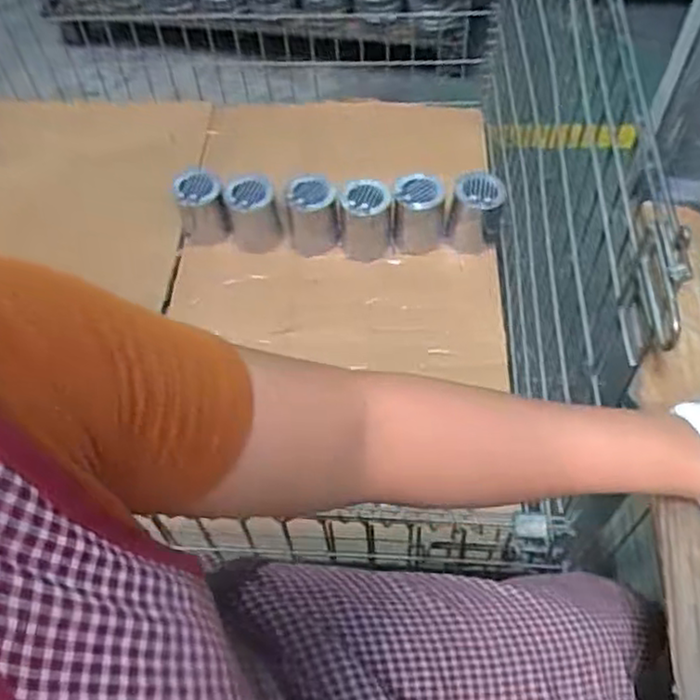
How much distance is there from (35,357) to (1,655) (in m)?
0.10

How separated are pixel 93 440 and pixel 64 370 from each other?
3.0 cm

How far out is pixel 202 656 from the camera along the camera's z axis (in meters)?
0.30

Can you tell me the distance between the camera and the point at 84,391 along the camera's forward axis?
26.7cm

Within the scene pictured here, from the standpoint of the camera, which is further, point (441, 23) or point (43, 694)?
point (441, 23)

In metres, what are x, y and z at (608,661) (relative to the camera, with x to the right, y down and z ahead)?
(0.215, 0.259, 0.594)

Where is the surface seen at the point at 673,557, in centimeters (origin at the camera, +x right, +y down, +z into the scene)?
(19.7, 12.7, 43.7)

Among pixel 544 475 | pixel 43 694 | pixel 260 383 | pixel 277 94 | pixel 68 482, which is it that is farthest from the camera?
pixel 277 94

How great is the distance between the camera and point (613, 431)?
1.411 ft

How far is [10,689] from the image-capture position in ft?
0.74

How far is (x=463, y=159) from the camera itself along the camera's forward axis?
1.41m

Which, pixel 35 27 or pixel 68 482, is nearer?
pixel 68 482

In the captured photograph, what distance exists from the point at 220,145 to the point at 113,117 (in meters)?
0.22

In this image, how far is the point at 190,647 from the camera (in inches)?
11.59

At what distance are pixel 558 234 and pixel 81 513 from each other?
2.397 ft

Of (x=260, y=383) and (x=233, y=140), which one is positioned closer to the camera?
(x=260, y=383)

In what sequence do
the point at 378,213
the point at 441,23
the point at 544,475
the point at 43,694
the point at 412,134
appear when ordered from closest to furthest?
the point at 43,694, the point at 544,475, the point at 378,213, the point at 412,134, the point at 441,23

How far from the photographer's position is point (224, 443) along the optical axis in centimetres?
33.2

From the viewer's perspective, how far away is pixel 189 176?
1229 millimetres

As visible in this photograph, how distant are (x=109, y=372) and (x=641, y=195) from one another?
512mm

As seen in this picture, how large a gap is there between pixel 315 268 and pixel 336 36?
885mm

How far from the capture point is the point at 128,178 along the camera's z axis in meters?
1.30

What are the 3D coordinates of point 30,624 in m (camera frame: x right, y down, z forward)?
(-0.105, 0.090, 0.236)
